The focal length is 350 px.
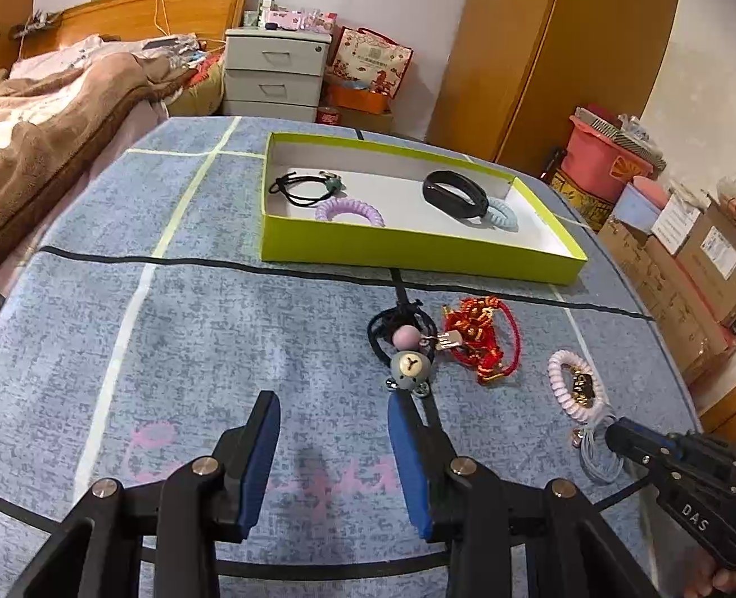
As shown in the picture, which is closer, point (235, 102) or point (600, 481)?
point (600, 481)

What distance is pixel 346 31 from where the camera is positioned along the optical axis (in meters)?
1.236

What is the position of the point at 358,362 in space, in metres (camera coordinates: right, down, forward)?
(-0.005, 0.033, 0.176)

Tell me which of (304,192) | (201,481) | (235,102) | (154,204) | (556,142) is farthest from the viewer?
(235,102)

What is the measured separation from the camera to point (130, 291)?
0.164 metres

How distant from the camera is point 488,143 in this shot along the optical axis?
110.0 centimetres

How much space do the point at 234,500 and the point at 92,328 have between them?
0.464 ft

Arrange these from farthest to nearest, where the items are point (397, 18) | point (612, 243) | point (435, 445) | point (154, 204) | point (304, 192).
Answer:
point (397, 18) → point (612, 243) → point (304, 192) → point (154, 204) → point (435, 445)

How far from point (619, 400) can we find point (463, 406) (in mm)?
152

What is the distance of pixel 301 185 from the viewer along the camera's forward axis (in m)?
0.285

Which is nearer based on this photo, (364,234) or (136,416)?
(136,416)

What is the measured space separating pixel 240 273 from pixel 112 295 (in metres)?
0.079

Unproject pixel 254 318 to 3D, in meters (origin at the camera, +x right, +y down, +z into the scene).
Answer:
(-0.060, 0.010, 0.176)

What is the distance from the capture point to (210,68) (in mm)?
1026

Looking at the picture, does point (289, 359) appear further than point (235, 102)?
No

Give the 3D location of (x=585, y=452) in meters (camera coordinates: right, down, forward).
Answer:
(0.136, 0.091, 0.167)

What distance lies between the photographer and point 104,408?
0.117 meters

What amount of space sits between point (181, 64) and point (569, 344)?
60.24 inches

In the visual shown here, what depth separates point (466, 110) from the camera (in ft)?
4.176

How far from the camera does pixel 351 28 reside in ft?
4.341

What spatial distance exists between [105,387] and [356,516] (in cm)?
12.7

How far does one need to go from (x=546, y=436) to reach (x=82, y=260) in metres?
0.306

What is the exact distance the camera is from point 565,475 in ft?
0.507
